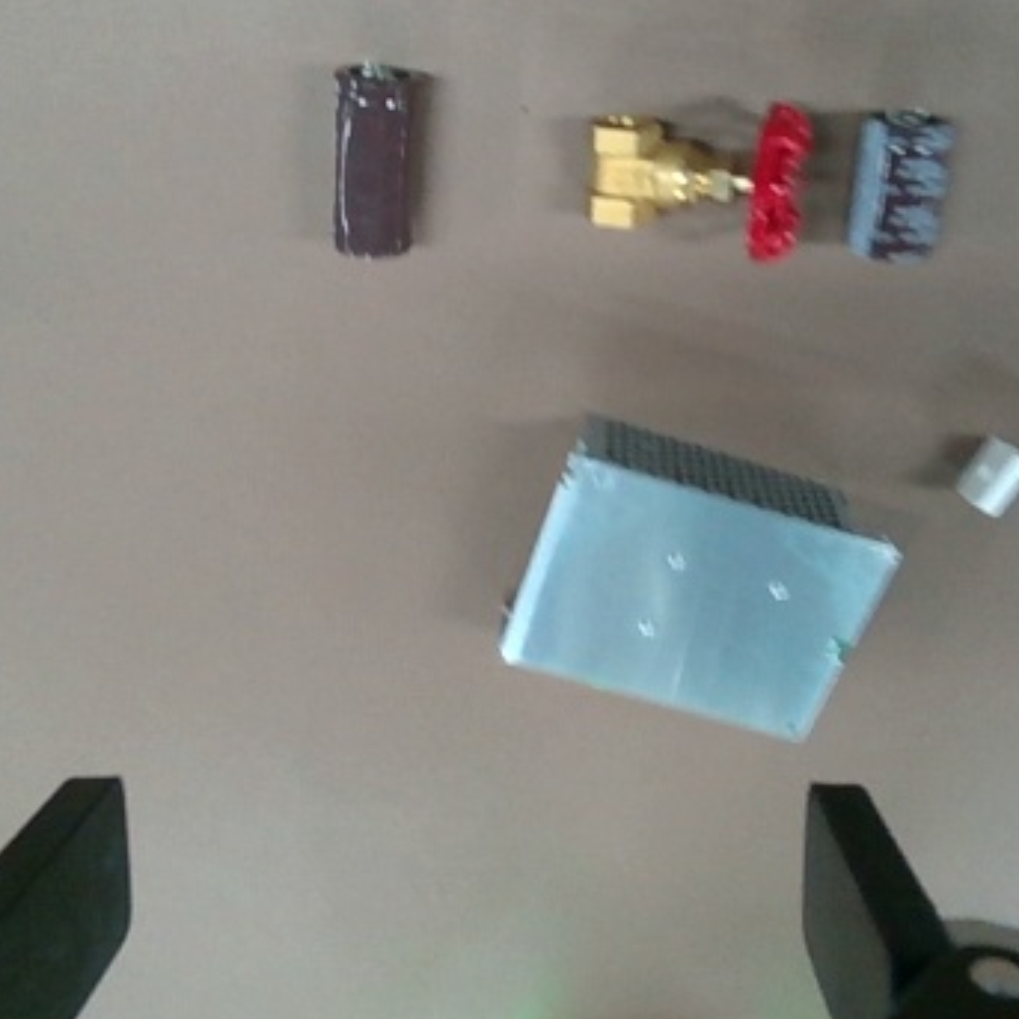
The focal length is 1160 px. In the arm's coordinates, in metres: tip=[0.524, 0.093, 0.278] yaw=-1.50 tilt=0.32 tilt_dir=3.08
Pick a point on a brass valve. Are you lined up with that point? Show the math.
Brass valve: at (652, 173)
Going straight down, the gripper lands at: (543, 268)
Offset right in the image ≈ 0.038 m
Offset up in the image ≈ 0.040 m
Image right, in the arm's axes = (cos(yaw), sin(yaw)) = (cos(-1.50), sin(-1.50)) = (0.071, -0.997)
Image up, in the arm's axes = (-sin(yaw), cos(yaw)) = (0.997, 0.071)
Move = offset right · image right + offset up · image up = 0.038 · (0.071, -0.997) + 0.040 · (0.997, 0.071) = (0.043, -0.035) m
Goal = tip + move = (0.524, 0.093) + (0.043, -0.035) = (0.567, 0.058) m
Length of the move = √(0.043² + (-0.035)²) = 0.055 m
Lined up (within 0.02 m)? 0.055 ≥ 0.02, so no
